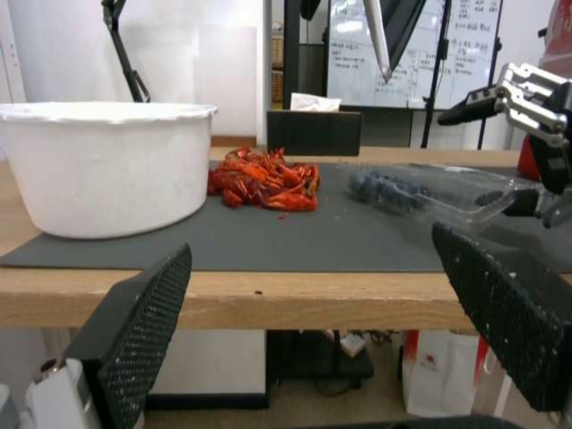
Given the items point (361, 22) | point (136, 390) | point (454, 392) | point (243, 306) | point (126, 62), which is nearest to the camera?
point (136, 390)

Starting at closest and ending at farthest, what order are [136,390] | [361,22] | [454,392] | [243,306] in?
[136,390] → [243,306] → [454,392] → [361,22]

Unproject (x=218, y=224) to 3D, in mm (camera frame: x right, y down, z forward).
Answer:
(-76, 7, 330)

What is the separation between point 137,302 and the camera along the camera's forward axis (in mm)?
82

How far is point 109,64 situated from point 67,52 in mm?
114

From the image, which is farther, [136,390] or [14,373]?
[14,373]

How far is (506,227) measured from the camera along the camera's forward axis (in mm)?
345

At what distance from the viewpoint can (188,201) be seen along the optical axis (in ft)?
1.099

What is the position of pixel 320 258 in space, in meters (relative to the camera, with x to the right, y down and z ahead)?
(0.034, 0.029, 0.270)

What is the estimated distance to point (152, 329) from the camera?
0.287 feet

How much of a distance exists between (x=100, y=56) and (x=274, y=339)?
39.12 inches

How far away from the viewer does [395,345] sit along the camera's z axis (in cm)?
137.3

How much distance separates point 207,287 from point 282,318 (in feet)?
0.205

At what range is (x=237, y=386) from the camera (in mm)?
1076

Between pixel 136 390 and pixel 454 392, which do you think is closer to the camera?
pixel 136 390

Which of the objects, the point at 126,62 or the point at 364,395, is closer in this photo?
the point at 126,62

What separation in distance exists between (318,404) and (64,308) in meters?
1.061

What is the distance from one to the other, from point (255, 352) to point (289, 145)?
24.05 inches

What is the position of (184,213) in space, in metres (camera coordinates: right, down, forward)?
(-0.115, -0.003, 0.333)

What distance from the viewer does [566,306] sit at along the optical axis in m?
0.069

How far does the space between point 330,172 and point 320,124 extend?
6.95 inches

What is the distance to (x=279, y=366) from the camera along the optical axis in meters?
1.165

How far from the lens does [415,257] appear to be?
0.276 meters
